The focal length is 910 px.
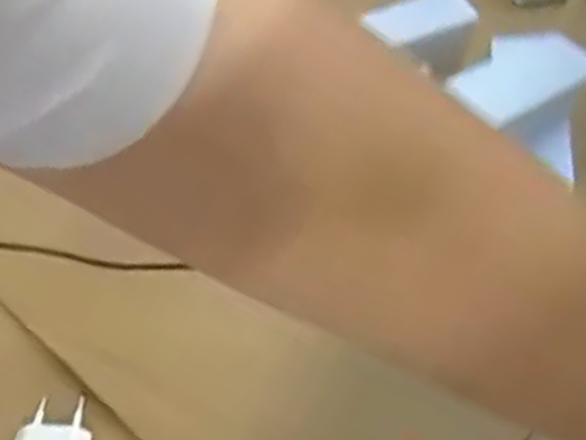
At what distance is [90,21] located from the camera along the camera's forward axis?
0.629 feet

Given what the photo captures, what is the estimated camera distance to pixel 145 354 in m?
0.452

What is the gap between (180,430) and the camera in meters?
0.447

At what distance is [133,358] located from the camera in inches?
17.87

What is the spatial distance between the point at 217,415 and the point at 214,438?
11 mm

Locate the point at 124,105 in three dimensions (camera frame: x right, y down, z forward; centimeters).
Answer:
(-3.5, -2.4, 19.4)

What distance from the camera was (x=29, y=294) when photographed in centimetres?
47.6

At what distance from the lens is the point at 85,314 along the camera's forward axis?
46.1 cm

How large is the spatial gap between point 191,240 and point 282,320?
176 mm

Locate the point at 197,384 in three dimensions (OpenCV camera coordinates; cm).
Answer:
(-4.7, 8.1, 44.4)

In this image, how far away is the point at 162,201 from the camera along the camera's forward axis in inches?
9.93

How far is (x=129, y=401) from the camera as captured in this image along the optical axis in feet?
1.493

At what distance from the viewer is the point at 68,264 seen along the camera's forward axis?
1.514 ft

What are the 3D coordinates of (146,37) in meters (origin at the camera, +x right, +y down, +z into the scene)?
(-0.030, -0.038, 0.195)
